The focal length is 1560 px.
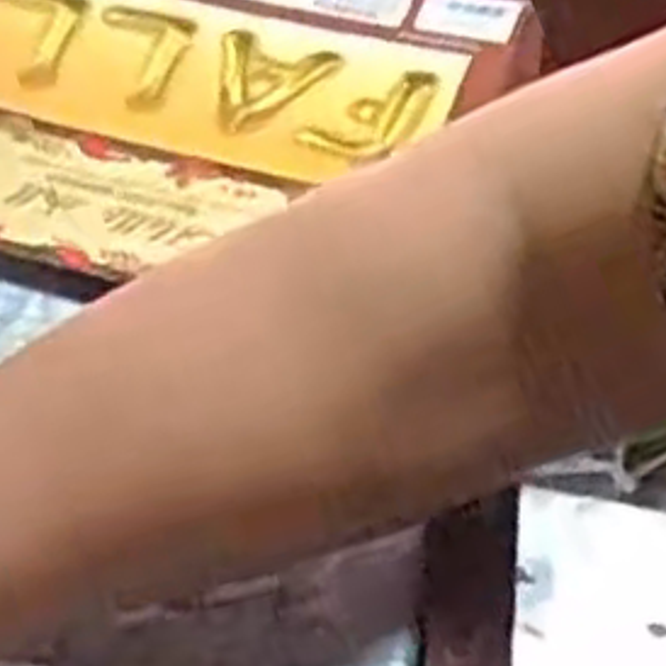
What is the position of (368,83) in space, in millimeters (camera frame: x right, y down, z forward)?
(11, -81, 507)

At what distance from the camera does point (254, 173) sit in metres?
0.480

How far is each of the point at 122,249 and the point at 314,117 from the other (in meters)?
0.082

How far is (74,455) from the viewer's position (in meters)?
0.330

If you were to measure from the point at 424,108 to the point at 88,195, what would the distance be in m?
0.113

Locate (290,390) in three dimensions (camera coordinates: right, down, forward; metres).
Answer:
(-0.009, 0.012, 0.336)

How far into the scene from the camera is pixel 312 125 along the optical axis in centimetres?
49.5

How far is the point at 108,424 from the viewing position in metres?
0.330

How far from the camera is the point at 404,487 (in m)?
0.349

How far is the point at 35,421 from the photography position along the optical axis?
1.081 ft

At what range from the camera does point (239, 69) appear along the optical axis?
0.507m

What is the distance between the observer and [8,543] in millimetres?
330

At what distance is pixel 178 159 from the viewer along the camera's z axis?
1.579ft

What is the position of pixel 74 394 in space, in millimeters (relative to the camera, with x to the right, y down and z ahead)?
(-55, 13, 328)
